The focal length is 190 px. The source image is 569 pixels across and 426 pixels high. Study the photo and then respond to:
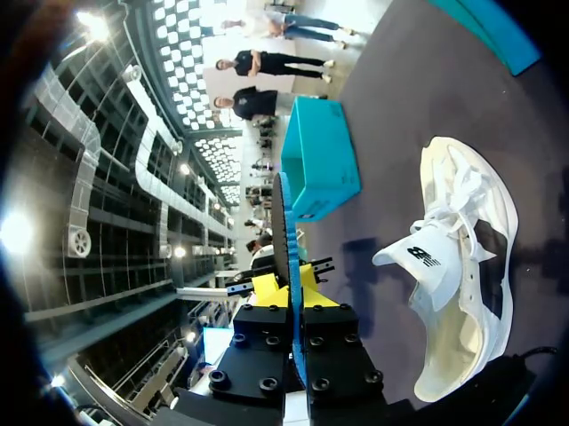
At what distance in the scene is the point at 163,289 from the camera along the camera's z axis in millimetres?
4850

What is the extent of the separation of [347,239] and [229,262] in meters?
7.761

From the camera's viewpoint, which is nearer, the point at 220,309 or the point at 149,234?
the point at 149,234

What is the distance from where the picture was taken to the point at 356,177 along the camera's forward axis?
42.8 cm

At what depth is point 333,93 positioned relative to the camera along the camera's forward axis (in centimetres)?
218.9

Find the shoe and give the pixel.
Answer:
[462,267]

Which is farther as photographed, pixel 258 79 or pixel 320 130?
pixel 258 79

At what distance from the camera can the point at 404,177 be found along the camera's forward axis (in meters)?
0.281

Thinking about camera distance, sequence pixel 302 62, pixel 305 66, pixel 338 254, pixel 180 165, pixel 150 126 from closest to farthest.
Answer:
pixel 338 254 → pixel 302 62 → pixel 305 66 → pixel 150 126 → pixel 180 165

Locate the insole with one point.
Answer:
(286, 240)

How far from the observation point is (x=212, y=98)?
15.039ft

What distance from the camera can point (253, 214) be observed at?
6995 mm

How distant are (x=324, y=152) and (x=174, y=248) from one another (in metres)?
7.040

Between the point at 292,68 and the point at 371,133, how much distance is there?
2.740 meters

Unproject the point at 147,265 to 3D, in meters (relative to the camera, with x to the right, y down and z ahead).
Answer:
(-4.625, 1.473, 4.279)

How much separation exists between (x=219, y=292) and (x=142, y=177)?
436.6 cm

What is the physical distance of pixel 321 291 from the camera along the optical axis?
2.419ft

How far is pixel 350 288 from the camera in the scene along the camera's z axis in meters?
0.484

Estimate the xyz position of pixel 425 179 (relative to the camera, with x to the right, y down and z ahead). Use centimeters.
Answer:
(15.0, -4.5, 17.7)
